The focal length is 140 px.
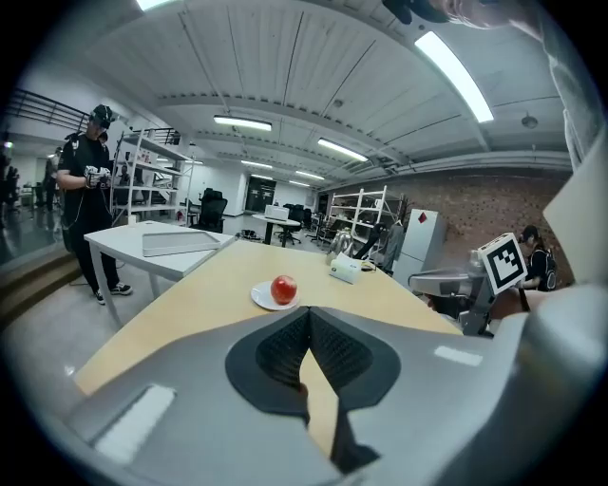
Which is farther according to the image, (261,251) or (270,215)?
(270,215)

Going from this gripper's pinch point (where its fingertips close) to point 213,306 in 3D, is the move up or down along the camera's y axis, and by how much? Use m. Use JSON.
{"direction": "down", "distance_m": 0.126}

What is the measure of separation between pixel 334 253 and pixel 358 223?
3239 millimetres

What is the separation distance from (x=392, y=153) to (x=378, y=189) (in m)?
1.424

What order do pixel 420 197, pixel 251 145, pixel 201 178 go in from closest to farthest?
pixel 420 197 → pixel 251 145 → pixel 201 178

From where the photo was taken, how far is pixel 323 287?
565 mm

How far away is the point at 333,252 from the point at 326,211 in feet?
14.854

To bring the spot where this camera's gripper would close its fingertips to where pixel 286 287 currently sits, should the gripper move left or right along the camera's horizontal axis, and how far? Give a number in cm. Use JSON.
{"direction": "left", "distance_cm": 6.3}

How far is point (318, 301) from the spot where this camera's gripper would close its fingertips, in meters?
0.387

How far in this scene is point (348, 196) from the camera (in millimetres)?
4413

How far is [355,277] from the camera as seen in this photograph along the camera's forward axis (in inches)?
25.00

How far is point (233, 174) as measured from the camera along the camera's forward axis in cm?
499.3

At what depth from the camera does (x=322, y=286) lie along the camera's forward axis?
0.572 m

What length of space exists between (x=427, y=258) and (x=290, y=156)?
4.797 metres

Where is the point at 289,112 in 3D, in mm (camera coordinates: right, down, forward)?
(-299, -2254, 2044)

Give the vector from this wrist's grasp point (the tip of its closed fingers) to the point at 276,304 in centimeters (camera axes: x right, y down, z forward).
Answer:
(-9.4, 13.9, 28.6)

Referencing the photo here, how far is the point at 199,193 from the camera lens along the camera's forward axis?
4899mm

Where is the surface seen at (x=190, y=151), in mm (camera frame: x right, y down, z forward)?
(-4441, -3383, 4099)

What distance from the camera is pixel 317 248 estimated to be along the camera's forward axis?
13.911 feet

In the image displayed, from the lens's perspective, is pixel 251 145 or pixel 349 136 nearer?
pixel 349 136

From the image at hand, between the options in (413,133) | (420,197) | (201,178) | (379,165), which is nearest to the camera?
(413,133)

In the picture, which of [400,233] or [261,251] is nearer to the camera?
[261,251]

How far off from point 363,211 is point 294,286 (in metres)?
4.137

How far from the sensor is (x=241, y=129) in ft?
9.851

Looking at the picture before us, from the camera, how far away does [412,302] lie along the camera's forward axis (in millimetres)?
535

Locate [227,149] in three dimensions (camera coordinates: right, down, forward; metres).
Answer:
(-2.848, -3.261, 4.320)

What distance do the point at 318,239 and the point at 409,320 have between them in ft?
15.705
